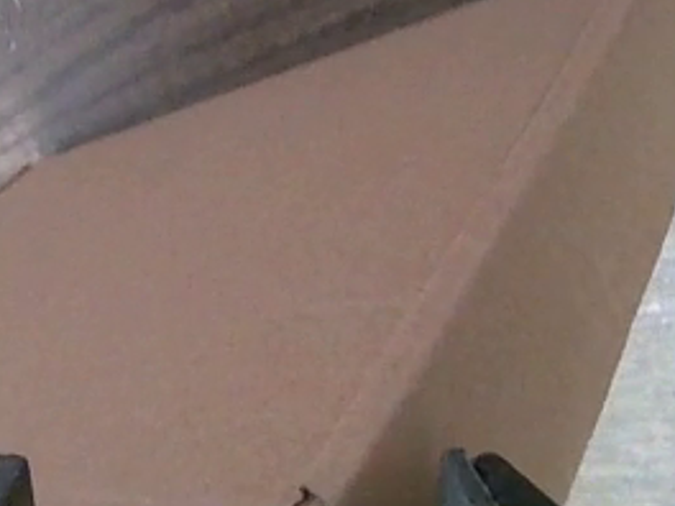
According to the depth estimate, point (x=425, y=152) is 148 millimeters from the camera.
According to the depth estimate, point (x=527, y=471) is 118 millimeters from the camera.
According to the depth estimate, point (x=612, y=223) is 143 millimeters from the camera.
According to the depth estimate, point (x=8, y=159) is 319 millimeters from the camera.
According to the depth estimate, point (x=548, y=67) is 153 millimeters from the camera.
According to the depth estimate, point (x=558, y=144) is 133 millimeters from the camera.
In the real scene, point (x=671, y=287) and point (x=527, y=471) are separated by 109 millimeters, point to point.
